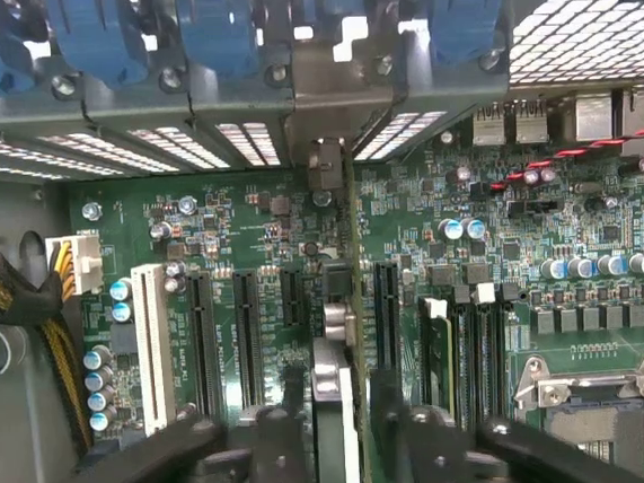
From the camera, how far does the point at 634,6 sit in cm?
10.1

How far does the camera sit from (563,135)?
0.180m

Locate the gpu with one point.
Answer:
(335, 344)

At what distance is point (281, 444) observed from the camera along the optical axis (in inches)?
3.81

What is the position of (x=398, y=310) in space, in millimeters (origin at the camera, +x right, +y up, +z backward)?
(34, -31, -196)

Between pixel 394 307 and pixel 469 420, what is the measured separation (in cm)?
6.4

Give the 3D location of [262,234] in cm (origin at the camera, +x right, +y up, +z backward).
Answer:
(-2.6, 0.3, -19.5)

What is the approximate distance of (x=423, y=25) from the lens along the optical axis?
0.084 m

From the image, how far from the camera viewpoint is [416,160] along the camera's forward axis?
19.7 centimetres

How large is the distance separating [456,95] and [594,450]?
199mm

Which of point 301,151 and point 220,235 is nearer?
point 301,151

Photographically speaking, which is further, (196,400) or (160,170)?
(196,400)

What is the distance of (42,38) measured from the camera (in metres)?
0.080

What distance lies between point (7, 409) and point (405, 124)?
6.54 inches

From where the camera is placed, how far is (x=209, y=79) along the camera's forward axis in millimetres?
85

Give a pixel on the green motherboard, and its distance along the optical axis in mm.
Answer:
(232, 225), 194 mm

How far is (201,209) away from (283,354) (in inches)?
2.92

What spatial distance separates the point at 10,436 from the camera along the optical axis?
0.155 m

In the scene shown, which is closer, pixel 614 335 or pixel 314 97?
pixel 314 97
